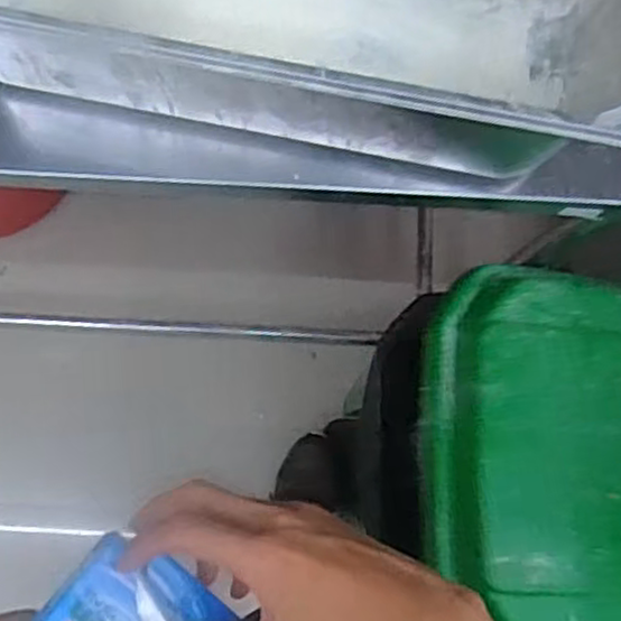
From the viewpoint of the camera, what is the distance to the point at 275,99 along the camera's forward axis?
574 millimetres

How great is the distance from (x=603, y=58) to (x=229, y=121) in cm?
27.9

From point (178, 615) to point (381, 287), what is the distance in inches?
46.79

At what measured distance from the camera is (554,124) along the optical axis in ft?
1.706

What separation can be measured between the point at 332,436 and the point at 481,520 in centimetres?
60.5

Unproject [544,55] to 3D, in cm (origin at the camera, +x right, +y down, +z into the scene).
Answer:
(19.2, -21.3, 70.2)

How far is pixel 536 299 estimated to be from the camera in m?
0.802

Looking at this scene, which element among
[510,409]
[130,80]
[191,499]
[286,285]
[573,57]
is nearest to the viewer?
[191,499]

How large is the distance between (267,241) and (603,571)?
1.102 m

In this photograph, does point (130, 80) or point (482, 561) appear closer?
point (130, 80)

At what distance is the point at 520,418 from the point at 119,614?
0.478m

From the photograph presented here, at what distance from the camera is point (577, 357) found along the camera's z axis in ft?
2.642

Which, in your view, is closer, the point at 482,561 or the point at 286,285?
the point at 482,561

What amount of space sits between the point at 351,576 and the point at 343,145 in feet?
1.156

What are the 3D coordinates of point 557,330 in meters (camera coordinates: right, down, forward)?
(0.235, 0.021, 0.799)

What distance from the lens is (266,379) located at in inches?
62.76

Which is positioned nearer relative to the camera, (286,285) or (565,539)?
(565,539)

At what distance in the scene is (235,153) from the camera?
68.2cm

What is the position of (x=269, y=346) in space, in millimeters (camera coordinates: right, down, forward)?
(-88, 76, 1599)

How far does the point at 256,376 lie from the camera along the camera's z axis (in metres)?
1.609

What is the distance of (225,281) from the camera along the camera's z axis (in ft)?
5.829

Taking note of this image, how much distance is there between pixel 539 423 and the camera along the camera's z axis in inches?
30.78

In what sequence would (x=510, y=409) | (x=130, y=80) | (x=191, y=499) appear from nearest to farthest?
1. (x=191, y=499)
2. (x=130, y=80)
3. (x=510, y=409)
